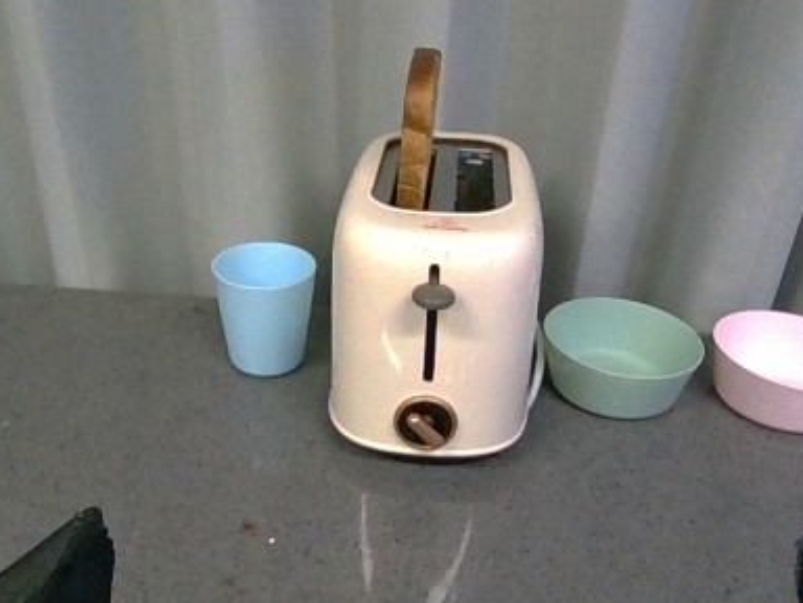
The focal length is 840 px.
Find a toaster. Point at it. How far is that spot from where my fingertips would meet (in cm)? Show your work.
Where the fingertips would meet: at (451, 540), depth: about 10.2 cm
Toaster: at (436, 283), depth: about 46.7 cm
Ahead = object depth - fingertip depth = 46.7 - 10.2 = 36.5 cm
Right of the fingertips: about 2.4 cm
Down from the fingertips: about -6.6 cm
Distance = sqrt(ahead^2 + right^2 + down^2) = sqrt(36.5^2 + 2.4^2 + (-6.6)^2) = 37.2 cm
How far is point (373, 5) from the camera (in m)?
0.627
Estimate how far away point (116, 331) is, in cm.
70.7
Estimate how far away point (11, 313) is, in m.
0.732
